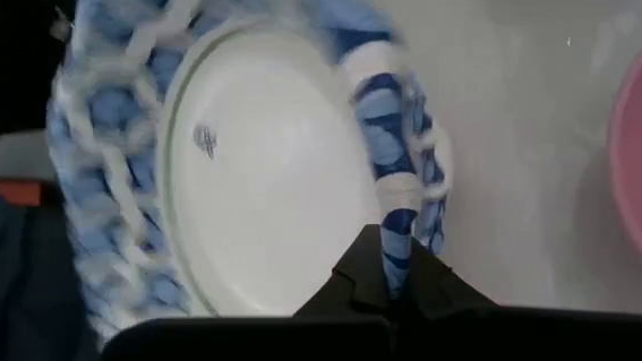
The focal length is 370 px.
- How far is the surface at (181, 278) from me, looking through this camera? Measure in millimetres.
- 190 mm.
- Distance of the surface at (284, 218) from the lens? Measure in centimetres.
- 16.3 cm.
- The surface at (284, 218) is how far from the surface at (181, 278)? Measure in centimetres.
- 6.9 cm.
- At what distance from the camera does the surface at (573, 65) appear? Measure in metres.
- 0.217 m.
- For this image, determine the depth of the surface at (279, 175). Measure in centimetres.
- 16.2 cm.
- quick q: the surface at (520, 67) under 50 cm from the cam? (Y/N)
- Y.
